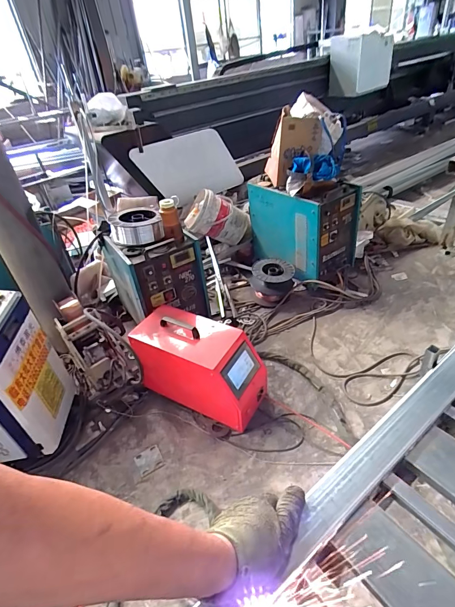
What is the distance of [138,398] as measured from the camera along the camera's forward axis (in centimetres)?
169.0

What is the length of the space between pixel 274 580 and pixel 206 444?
1140mm

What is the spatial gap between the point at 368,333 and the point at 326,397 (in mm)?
544

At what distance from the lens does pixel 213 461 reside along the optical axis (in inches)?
55.88

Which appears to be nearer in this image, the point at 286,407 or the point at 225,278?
the point at 286,407

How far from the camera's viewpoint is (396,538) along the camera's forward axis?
1.374 feet

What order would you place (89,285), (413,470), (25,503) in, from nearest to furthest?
1. (25,503)
2. (413,470)
3. (89,285)

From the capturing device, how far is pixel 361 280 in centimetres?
228.7

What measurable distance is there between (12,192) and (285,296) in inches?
60.67

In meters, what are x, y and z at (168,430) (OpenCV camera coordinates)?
(-0.268, 0.573, 1.574)

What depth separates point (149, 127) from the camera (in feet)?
8.286

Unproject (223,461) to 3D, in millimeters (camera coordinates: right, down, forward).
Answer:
(-15, 646, 1422)

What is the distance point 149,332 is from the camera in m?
1.608

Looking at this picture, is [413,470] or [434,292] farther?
[434,292]

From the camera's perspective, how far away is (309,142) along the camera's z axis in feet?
6.639

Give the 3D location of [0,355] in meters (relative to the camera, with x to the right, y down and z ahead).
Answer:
(-0.775, 0.179, 1.187)

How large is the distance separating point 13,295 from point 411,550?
1.462 meters

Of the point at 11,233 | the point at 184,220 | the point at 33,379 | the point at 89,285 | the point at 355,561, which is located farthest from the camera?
the point at 184,220

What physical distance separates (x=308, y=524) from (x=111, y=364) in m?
1.327

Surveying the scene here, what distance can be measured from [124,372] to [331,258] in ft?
4.594

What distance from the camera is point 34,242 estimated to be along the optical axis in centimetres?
166.4

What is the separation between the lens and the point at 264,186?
2.317 metres

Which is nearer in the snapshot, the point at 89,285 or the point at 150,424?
the point at 150,424
